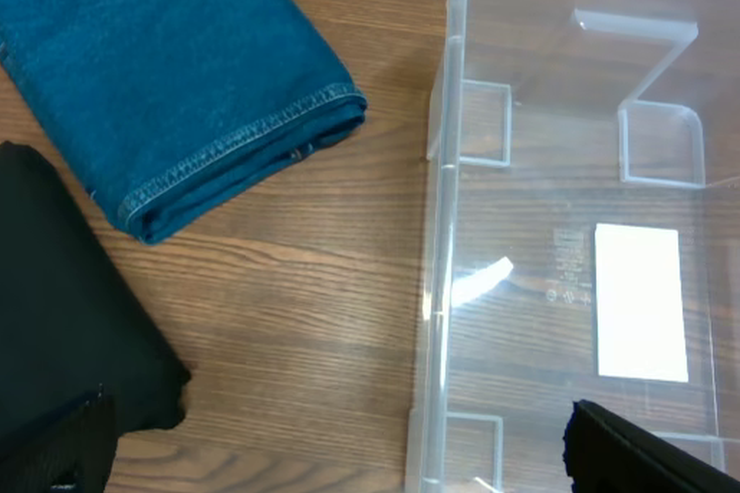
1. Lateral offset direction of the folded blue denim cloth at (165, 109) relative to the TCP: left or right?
Left.
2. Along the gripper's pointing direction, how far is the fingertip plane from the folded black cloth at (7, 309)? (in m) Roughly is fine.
0.19 meters along the approach axis.
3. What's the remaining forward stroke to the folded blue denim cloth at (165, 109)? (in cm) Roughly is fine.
Around 27 centimeters forward.
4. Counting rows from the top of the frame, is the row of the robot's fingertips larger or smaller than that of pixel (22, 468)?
The row number is smaller for the robot's fingertips.
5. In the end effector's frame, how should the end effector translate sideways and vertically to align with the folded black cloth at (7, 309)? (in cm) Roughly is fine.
Move 22 centimeters to the left and 10 centimeters down.
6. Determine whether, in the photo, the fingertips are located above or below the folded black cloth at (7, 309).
In the photo, the fingertips are below the folded black cloth at (7, 309).
